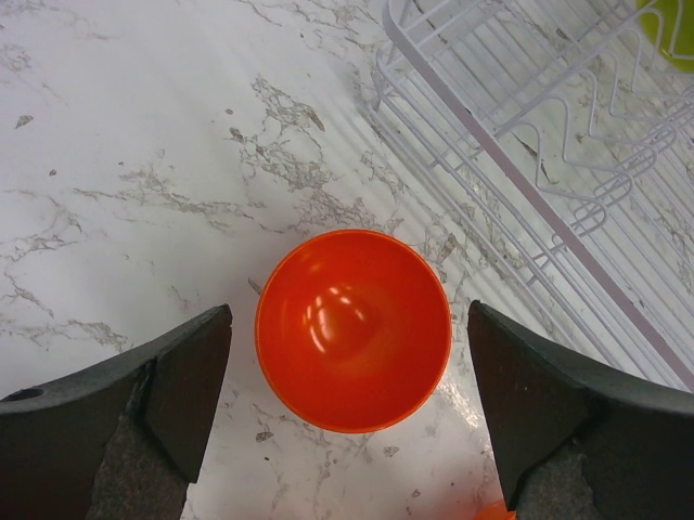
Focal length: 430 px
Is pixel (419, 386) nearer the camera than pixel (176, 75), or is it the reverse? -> pixel (419, 386)
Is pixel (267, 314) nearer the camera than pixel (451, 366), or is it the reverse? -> pixel (267, 314)
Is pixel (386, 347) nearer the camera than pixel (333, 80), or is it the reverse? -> pixel (386, 347)
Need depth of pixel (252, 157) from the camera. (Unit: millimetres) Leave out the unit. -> 296
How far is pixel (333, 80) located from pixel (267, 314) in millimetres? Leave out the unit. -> 191
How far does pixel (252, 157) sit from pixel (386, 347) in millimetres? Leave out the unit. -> 159
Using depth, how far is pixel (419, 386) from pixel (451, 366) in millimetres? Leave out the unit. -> 70
